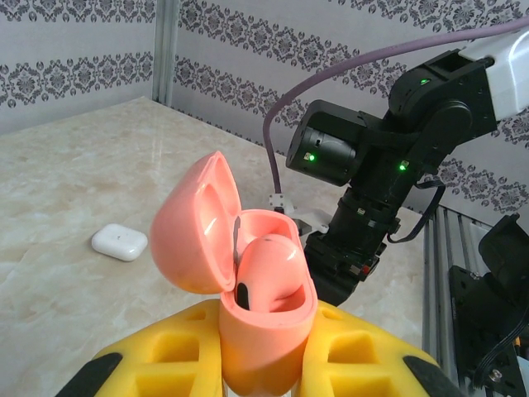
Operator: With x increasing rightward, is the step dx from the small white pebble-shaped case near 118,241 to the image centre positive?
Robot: yes
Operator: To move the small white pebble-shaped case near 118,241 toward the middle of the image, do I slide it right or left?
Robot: right
